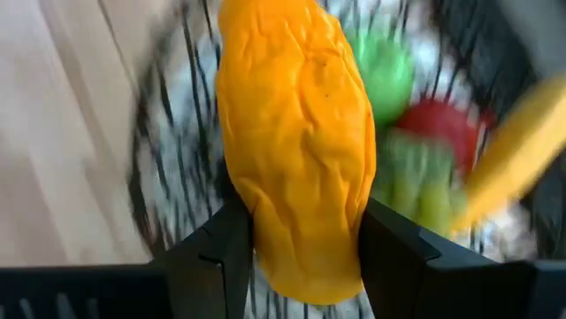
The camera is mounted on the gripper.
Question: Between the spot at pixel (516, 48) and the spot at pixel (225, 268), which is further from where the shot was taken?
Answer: spot at pixel (516, 48)

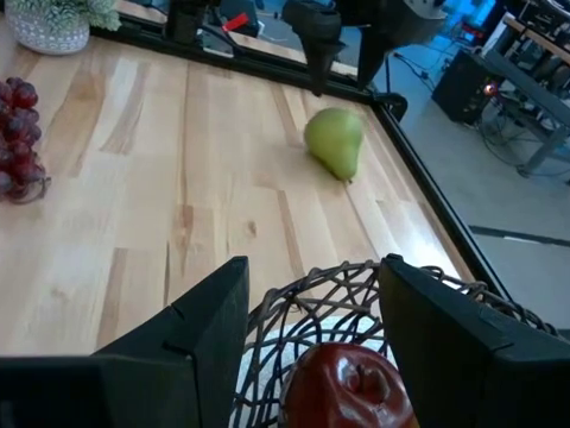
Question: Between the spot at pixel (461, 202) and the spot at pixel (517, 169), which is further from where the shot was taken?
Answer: spot at pixel (517, 169)

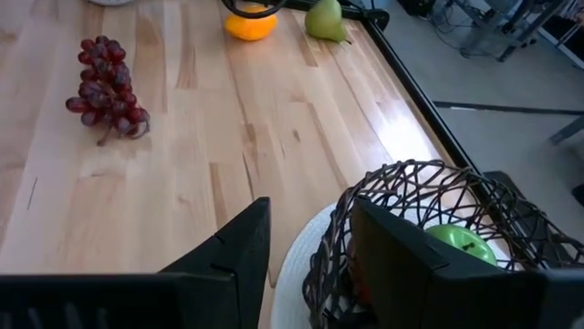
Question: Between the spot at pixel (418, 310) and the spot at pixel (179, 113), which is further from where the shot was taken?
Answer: spot at pixel (179, 113)

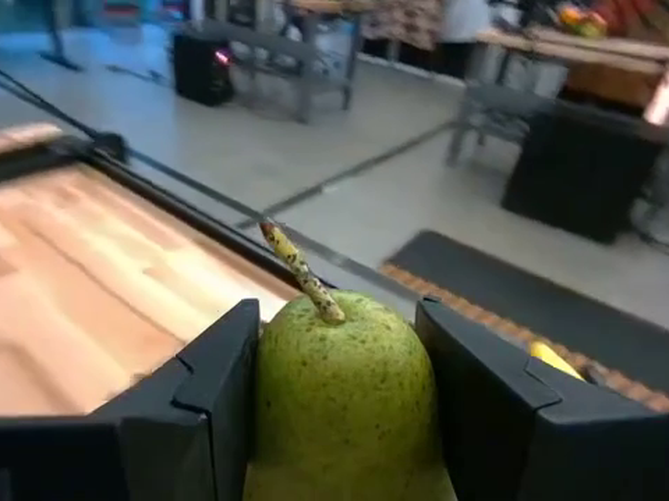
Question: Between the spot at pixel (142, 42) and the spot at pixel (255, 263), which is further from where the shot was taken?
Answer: spot at pixel (142, 42)

